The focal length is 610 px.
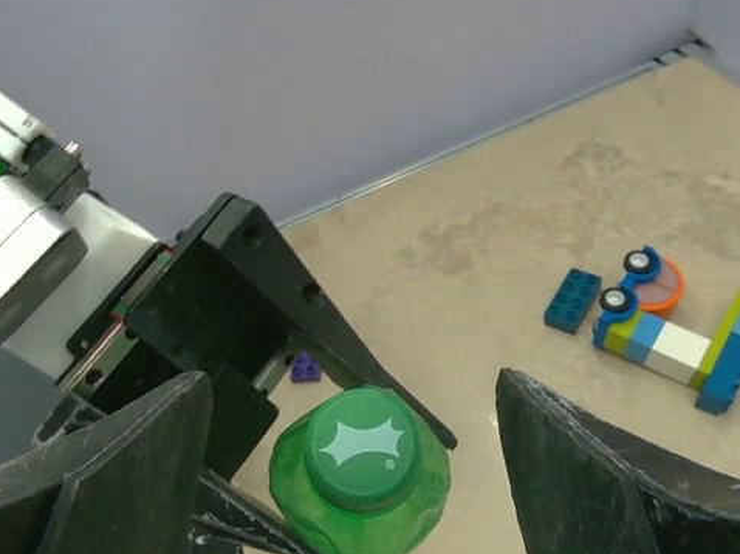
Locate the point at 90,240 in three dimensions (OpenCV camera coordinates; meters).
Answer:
(-0.093, -0.012, 0.200)

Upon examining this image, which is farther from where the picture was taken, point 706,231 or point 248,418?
point 706,231

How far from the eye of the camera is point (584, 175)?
2.356 ft

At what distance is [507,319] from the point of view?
2.032 feet

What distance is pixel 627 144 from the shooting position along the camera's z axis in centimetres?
73.1

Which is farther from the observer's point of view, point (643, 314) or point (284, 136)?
point (284, 136)

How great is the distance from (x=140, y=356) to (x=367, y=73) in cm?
60.4

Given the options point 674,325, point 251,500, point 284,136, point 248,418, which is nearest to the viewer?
point 251,500

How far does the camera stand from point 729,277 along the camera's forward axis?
58.5cm

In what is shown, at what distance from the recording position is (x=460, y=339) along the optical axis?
2.031 ft

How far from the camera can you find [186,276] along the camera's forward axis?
0.212 meters

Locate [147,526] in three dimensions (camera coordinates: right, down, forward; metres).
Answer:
(-0.039, 0.044, 0.104)

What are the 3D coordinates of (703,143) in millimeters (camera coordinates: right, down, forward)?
(378, -151, 701)

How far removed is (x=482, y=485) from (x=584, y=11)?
0.603 m

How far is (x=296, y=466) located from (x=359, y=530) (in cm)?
2.8

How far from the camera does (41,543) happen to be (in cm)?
7.1

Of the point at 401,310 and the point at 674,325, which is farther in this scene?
the point at 401,310

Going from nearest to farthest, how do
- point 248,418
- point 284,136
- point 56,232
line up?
point 56,232
point 248,418
point 284,136

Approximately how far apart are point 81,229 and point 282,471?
10.4cm

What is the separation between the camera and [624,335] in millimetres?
530

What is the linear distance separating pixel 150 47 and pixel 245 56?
3.98 inches

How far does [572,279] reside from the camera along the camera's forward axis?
608 mm

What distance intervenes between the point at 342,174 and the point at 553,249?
31.5cm
